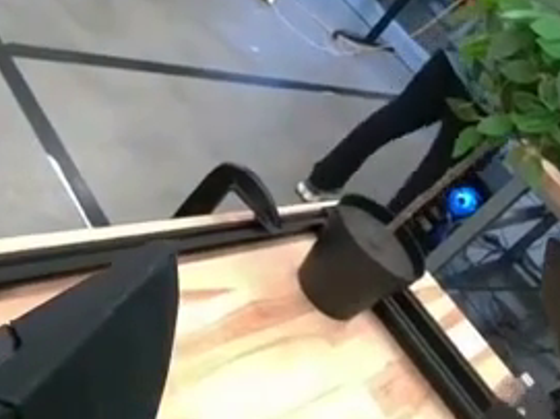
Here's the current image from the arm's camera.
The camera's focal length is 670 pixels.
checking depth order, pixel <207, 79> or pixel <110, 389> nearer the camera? Pixel <110, 389>
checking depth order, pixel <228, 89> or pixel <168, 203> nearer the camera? Pixel <168, 203>
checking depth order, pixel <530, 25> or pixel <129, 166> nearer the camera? Pixel <530, 25>
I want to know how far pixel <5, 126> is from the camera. Approx. 2.00 meters
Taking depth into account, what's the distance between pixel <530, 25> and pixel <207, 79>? Approx. 2.62 meters
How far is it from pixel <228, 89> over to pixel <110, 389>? Approx. 3.11 meters
